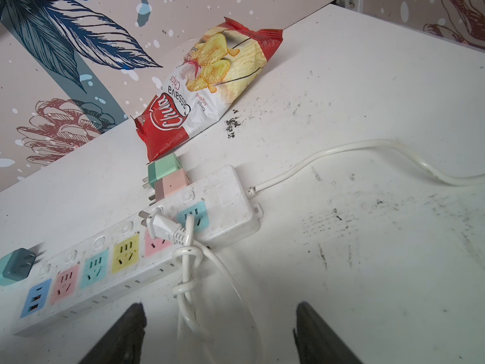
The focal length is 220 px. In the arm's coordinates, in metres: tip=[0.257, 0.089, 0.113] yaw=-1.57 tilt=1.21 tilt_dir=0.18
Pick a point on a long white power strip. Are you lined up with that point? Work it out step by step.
Long white power strip: at (119, 261)
Where the gripper would land if it went straight down: (273, 343)
Offset right in the image ≈ -0.150 m
Offset up in the image ≈ 0.074 m
Image right, in the arm's axes = (cos(yaw), sin(yaw)) = (cos(-1.57), sin(-1.57)) = (0.001, -1.000)
Image up, in the arm's axes = (-sin(yaw), cos(yaw)) = (1.000, 0.001)
Move = offset right * image right + offset up * image up = -0.150 * (0.001, -1.000) + 0.074 * (1.000, 0.001) = (0.074, 0.150) m
Target = tip + move = (0.257, 0.089) + (0.074, 0.150) = (0.331, 0.239) m
Length of the move = sqrt(0.074^2 + 0.150^2) = 0.167 m
Lined up (within 0.02 m)? 0.167 >= 0.02, so no
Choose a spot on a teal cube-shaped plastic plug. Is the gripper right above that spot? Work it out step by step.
Teal cube-shaped plastic plug: at (168, 165)
Where the gripper would land if it went straight down: (273, 343)
Offset right in the image ≈ -0.110 m
Offset up in the image ≈ 0.201 m
Image right, in the arm's axes = (cos(yaw), sin(yaw)) = (cos(-1.57), sin(-1.57)) = (0.001, -1.000)
Image up, in the arm's axes = (-sin(yaw), cos(yaw)) = (1.000, 0.001)
Move = offset right * image right + offset up * image up = -0.110 * (0.001, -1.000) + 0.201 * (1.000, 0.001) = (0.201, 0.110) m
Target = tip + move = (0.257, 0.089) + (0.201, 0.110) = (0.458, 0.199) m
Length of the move = sqrt(0.201^2 + 0.110^2) = 0.229 m
Lined up (within 0.02 m)? 0.229 >= 0.02, so no
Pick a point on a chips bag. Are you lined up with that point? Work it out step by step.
Chips bag: at (230, 55)
Where the gripper would land if it went straight down: (273, 343)
Offset right in the image ≈ 0.007 m (measured in the arm's xy plane; from this camera angle, the point appears left of the landing spot)
Offset up in the image ≈ 0.350 m
Image right, in the arm's axes = (cos(yaw), sin(yaw)) = (cos(-1.57), sin(-1.57)) = (0.001, -1.000)
Image up, in the arm's axes = (-sin(yaw), cos(yaw)) = (1.000, 0.001)
Move = offset right * image right + offset up * image up = 0.007 * (0.001, -1.000) + 0.350 * (1.000, 0.001) = (0.350, -0.007) m
Target = tip + move = (0.257, 0.089) + (0.350, -0.007) = (0.607, 0.082) m
Length of the move = sqrt(0.350^2 + (-0.007)^2) = 0.350 m
Lined up (within 0.02 m)? 0.350 >= 0.02, so no
